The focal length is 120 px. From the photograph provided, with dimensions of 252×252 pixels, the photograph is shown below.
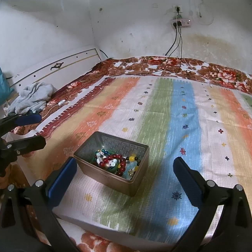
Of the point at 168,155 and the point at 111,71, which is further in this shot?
the point at 111,71

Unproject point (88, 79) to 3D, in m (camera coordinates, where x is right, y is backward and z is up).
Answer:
(-0.304, -0.872, 0.369)

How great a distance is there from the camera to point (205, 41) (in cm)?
68.2

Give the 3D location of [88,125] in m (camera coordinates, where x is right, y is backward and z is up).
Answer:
(-0.137, -0.420, 0.002)

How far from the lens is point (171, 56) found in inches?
37.52

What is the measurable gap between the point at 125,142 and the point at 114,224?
0.187m

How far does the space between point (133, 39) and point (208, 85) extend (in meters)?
0.878

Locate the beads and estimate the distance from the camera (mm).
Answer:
(114,161), 281 mm

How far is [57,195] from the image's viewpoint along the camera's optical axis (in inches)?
2.57

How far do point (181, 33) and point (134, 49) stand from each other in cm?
52.4

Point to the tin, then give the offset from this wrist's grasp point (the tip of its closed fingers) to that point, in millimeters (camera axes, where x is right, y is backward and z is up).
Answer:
(135,186), offset (18, -75, -78)

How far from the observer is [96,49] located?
117.4 cm

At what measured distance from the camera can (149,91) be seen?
23.32 inches

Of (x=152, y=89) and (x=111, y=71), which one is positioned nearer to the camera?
(x=152, y=89)

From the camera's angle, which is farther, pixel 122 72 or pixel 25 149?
pixel 122 72

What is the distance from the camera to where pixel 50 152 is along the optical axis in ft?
1.077

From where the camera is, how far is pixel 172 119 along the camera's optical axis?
0.401 metres

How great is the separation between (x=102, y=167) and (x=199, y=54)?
117.9 centimetres

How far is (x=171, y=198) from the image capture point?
7.75 inches
